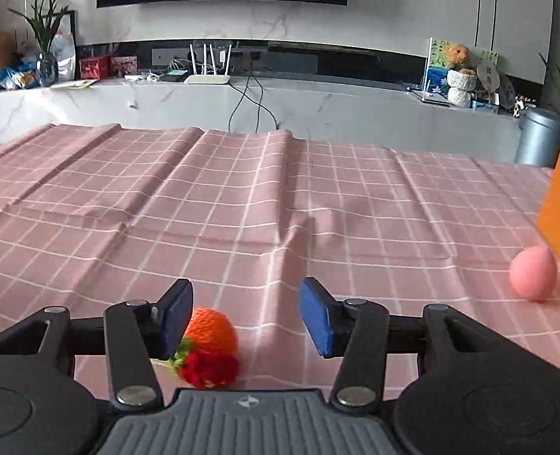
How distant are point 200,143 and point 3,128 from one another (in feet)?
6.043

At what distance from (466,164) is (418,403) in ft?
2.145

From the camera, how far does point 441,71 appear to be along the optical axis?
5.343ft

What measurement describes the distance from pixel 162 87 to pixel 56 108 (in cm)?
62.0

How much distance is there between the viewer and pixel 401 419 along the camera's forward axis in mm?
57

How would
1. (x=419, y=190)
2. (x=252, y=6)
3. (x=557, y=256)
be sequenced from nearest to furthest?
1. (x=557, y=256)
2. (x=419, y=190)
3. (x=252, y=6)

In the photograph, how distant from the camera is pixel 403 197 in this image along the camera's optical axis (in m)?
0.495

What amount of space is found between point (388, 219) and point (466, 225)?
108mm

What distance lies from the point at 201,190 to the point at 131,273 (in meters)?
0.177

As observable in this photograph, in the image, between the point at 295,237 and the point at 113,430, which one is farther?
the point at 295,237

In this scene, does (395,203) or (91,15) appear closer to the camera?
(395,203)

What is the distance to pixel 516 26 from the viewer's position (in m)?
1.466

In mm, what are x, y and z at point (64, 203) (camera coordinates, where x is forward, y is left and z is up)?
(418, 271, 27)

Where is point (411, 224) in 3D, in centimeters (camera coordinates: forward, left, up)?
(43.7, -16.0, 0.2)

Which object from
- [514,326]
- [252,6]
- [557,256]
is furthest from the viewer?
[252,6]

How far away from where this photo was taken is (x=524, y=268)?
1.017ft

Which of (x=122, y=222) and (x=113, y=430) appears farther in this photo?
(x=122, y=222)

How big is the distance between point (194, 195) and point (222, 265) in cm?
14.5

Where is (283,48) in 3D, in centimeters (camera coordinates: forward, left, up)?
(167.6, -3.0, 86.2)

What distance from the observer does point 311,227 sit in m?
0.421

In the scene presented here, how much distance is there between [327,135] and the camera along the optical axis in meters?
1.626

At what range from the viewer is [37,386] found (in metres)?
0.056

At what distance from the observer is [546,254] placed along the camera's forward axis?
0.296 metres
